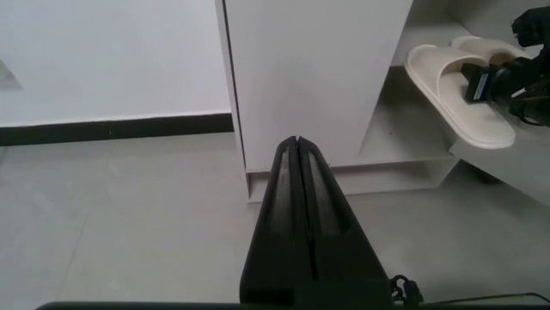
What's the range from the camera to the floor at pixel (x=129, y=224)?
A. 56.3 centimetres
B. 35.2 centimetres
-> A. 56.3 centimetres
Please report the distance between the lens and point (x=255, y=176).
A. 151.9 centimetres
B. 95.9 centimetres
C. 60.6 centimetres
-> C. 60.6 centimetres
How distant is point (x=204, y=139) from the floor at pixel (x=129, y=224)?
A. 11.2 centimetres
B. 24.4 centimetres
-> B. 24.4 centimetres
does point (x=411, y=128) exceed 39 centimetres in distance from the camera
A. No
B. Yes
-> B. Yes
